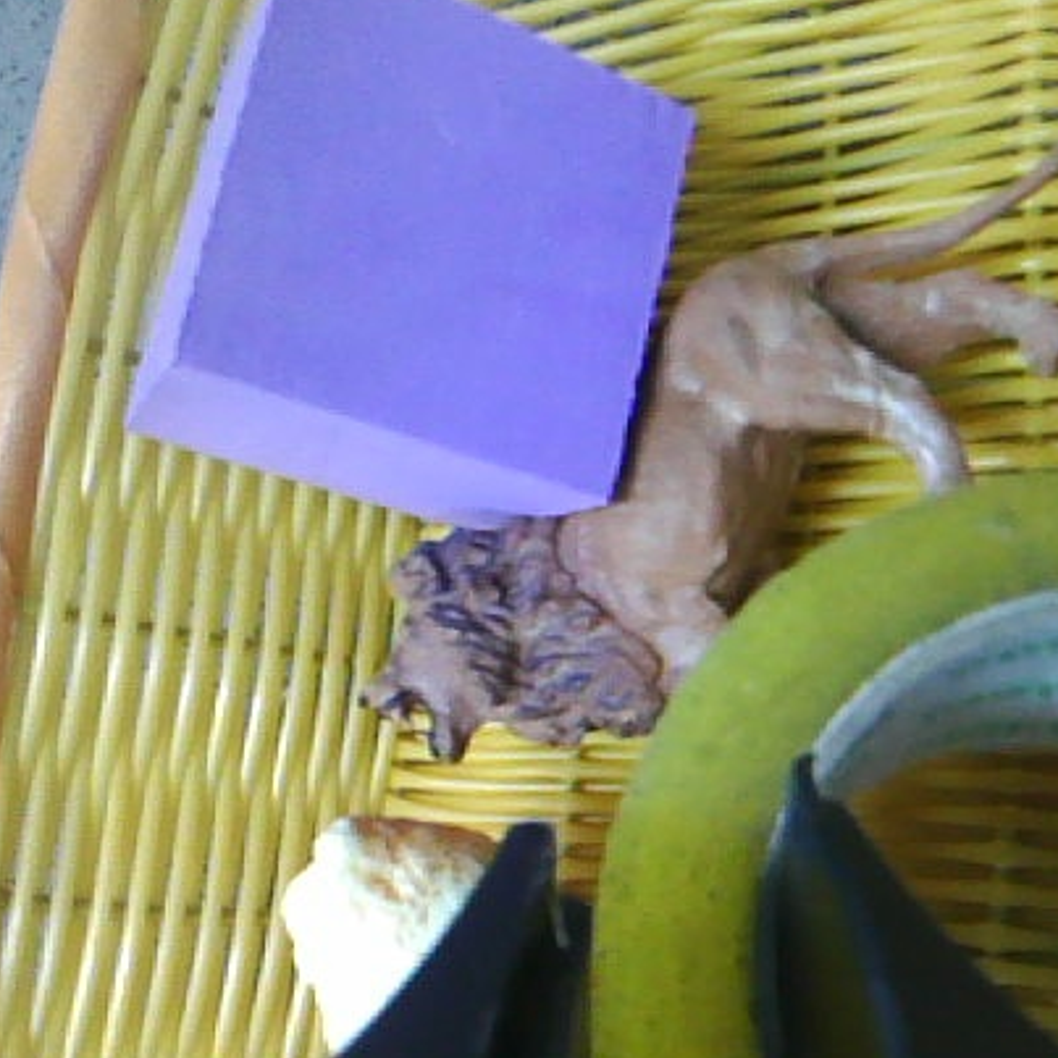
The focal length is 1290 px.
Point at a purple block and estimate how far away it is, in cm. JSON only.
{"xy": [416, 237], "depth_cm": 16.5}
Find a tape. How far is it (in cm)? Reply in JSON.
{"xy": [691, 830], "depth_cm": 10.5}
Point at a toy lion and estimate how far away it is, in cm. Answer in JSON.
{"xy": [691, 486], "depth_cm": 18.8}
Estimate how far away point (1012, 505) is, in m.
0.12
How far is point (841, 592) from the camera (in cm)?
11.3
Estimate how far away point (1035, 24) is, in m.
0.21
